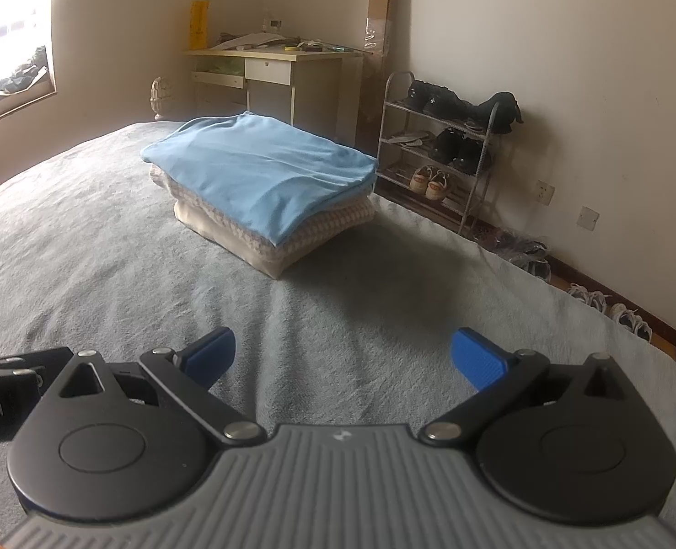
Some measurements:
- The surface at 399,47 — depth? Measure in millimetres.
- Looks like 1272mm.
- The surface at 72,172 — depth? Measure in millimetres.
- Looks like 633mm.
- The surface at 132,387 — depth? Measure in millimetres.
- Looks like 79mm.
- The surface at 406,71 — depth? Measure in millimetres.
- Looks like 1288mm.
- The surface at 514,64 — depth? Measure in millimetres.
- Looks like 1032mm.
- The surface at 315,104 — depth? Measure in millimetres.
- Looks like 1352mm.
